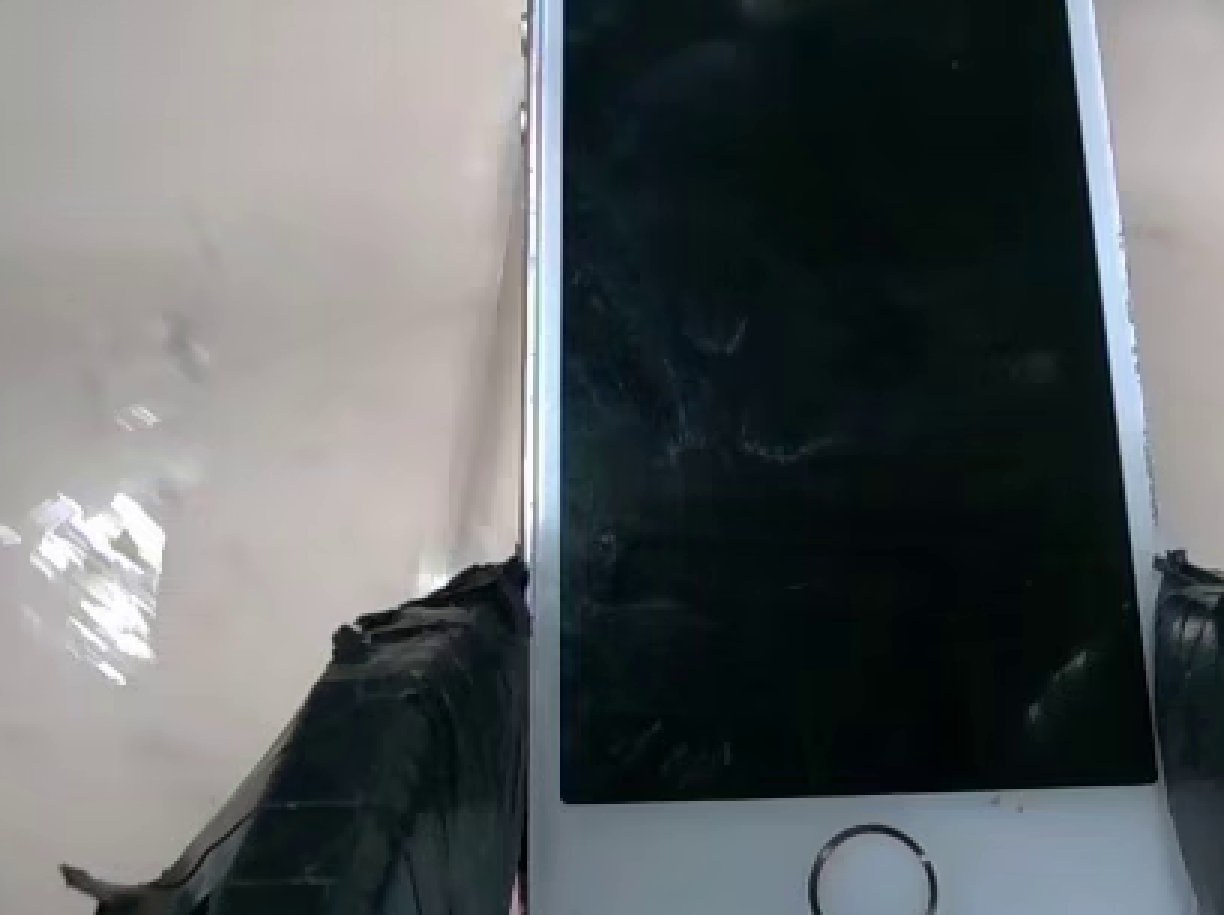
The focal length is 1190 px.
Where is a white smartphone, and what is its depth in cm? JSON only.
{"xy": [839, 518], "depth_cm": 9.9}
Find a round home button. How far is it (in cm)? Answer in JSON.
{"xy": [872, 877], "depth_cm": 9.3}
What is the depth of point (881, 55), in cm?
11.1
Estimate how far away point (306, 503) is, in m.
0.144
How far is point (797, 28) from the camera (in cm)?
11.1
